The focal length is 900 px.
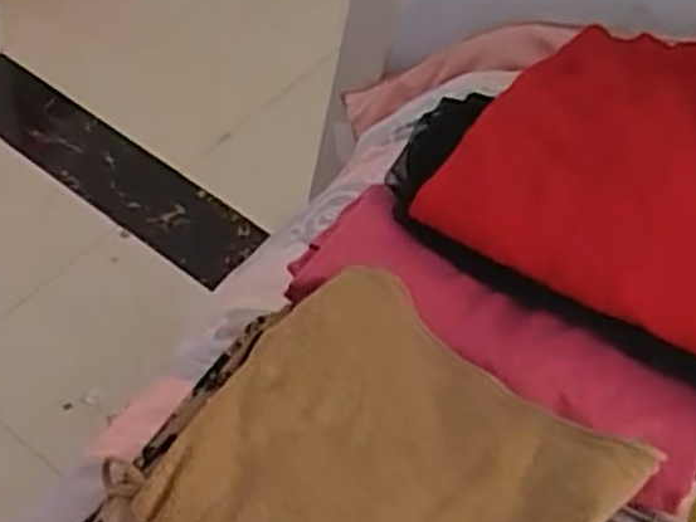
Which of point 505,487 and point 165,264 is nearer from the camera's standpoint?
point 505,487

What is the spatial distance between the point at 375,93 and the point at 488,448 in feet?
1.766

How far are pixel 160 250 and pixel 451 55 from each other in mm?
749

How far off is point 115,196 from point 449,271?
1035 mm

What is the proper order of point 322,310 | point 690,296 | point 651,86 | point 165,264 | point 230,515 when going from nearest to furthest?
point 230,515
point 322,310
point 690,296
point 651,86
point 165,264

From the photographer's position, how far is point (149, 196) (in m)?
1.550

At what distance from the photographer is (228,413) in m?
0.475

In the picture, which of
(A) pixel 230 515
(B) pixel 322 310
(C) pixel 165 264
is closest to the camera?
(A) pixel 230 515

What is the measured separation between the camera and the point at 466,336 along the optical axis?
0.612 metres

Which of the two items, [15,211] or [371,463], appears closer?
[371,463]

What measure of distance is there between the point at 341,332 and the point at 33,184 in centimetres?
115.3

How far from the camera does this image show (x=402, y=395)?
502 millimetres

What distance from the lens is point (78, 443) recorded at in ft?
4.307

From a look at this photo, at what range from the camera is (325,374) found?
19.33 inches

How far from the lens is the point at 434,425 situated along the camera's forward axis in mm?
497

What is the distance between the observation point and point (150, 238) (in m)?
1.494

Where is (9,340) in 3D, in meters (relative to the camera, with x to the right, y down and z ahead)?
(-0.536, 0.126, 1.372)

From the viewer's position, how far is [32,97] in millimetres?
1651

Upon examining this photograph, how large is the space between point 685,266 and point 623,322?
0.181 ft

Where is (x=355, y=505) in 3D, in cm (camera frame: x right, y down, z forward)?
(0.3, 12.1, 45.0)

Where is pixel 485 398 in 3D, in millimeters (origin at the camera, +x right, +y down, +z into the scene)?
(75, 77, 516)

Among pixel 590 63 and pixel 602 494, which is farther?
pixel 590 63

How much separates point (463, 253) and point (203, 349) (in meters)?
0.194
